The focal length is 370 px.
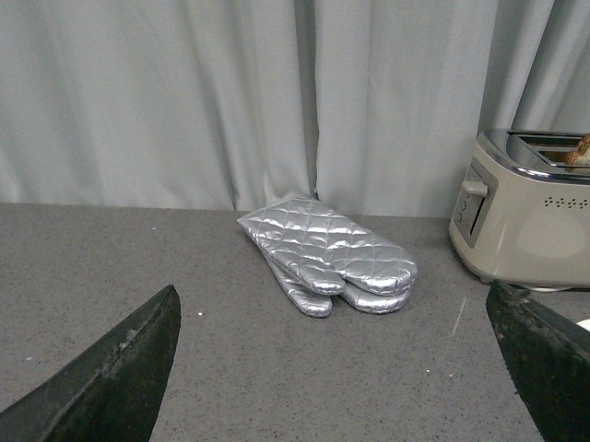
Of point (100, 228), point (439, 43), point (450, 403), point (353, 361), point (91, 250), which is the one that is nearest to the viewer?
point (450, 403)

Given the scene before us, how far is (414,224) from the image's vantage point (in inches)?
26.35

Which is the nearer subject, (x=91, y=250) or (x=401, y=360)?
(x=401, y=360)

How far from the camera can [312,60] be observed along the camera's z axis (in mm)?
560

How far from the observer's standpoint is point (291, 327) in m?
0.460

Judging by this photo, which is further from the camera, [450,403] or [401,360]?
[401,360]

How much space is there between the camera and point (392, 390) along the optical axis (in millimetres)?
387

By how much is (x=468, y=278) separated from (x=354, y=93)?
326 mm

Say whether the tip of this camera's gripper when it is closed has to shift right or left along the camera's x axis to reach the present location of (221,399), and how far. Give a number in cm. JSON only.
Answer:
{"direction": "left", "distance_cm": 8.5}

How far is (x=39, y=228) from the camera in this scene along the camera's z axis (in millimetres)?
619

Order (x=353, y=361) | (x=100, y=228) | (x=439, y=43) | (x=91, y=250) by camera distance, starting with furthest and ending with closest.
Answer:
(x=100, y=228) > (x=91, y=250) > (x=439, y=43) > (x=353, y=361)

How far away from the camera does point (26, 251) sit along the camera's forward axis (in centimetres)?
56.6

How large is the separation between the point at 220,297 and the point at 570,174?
456 millimetres

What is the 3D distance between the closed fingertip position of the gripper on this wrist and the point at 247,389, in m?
0.326

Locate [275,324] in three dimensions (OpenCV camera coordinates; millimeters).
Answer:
(-25, 123, 462)

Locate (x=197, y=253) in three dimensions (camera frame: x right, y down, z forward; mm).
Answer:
(-152, 43, 578)

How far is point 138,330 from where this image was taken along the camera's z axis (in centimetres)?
7.8

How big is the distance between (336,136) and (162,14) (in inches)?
12.12

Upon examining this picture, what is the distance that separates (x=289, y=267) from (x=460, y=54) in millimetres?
396

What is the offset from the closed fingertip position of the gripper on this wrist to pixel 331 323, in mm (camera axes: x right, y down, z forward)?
(36, 105, 364)

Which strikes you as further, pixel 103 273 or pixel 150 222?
pixel 150 222

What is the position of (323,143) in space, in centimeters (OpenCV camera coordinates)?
(4.6, -13.6, 60.0)

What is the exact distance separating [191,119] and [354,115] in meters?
0.263

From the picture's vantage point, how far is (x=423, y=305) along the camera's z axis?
498 millimetres

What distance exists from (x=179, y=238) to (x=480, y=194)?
460 mm

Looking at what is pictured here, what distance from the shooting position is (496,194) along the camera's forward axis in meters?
0.472

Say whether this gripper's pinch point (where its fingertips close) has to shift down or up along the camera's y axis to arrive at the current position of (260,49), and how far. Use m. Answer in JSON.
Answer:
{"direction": "up", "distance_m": 0.275}
